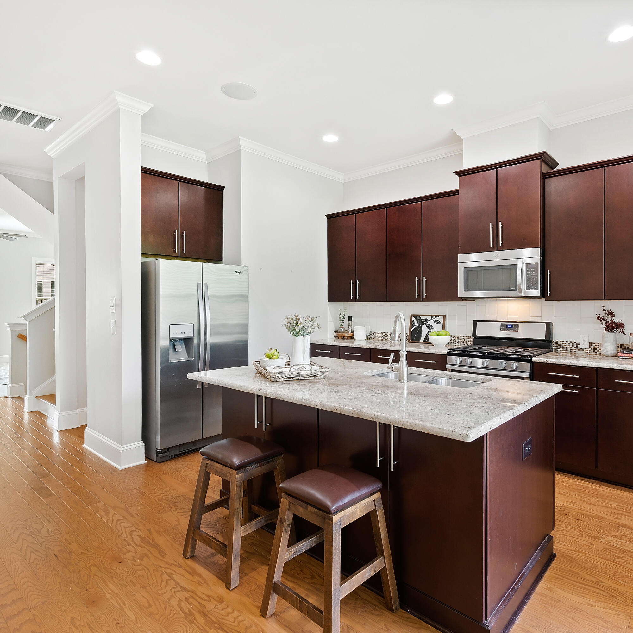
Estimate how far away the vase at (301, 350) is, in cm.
271.5
